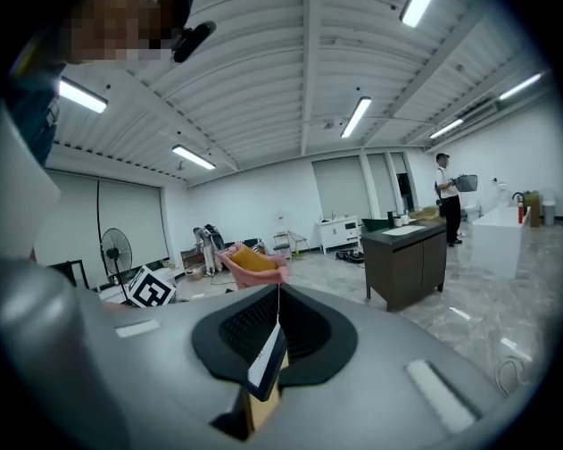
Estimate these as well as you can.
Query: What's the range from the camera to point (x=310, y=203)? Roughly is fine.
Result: roughly 12 feet
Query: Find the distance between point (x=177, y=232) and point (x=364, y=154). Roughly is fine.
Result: roughly 20 feet
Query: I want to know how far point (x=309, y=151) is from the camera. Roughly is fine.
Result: roughly 11 feet
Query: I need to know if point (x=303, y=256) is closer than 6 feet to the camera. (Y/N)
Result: N
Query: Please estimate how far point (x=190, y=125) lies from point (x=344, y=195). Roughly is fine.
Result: roughly 13 feet
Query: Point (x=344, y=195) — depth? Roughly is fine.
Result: roughly 12 feet
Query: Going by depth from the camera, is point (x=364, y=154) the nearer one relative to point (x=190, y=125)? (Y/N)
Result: N
